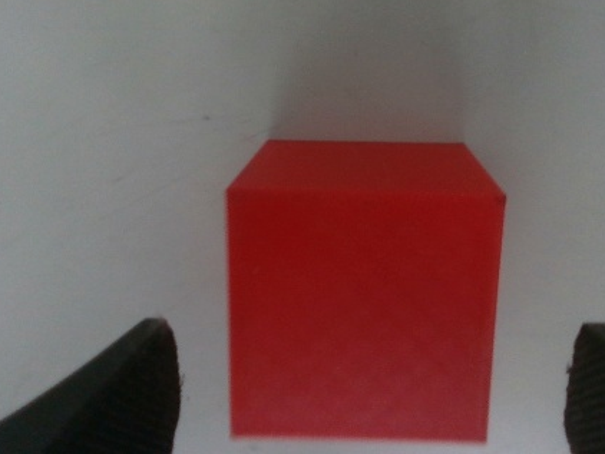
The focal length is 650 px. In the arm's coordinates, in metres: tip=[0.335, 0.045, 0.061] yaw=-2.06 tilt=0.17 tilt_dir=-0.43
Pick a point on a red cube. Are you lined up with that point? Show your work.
Red cube: pixel (366, 290)
Spot straight below the gripper: (367, 374)
Offset right in the image ~ -0.001 m
Offset up in the image ~ 0.019 m
Image right, in the arm's axes = (cos(yaw), sin(yaw)) = (cos(-2.06), sin(-2.06)) = (-0.470, -0.883)
Image up, in the arm's axes = (-sin(yaw), cos(yaw)) = (0.883, -0.470)
Move = offset right * image right + offset up * image up = -0.001 * (-0.470, -0.883) + 0.019 * (0.883, -0.470) = (0.017, -0.008) m
New position = tip + move = (0.335, 0.045) + (0.017, -0.008) = (0.352, 0.037) m
Distance to move = sqrt(0.017**2 + (-0.008)**2) = 0.019 m
Lined up (within 0.02 m)? 0.019 < 0.02, so yes
